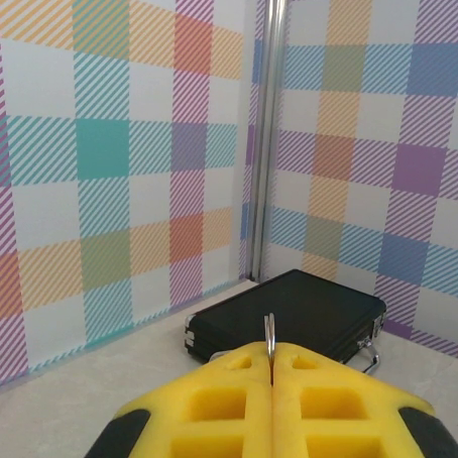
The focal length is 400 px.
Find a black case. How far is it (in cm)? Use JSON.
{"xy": [327, 317], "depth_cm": 63.0}
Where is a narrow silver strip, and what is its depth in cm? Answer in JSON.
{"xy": [272, 70], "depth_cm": 84.9}
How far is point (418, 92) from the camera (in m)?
0.716
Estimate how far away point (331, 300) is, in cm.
69.3
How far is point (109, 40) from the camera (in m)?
0.569
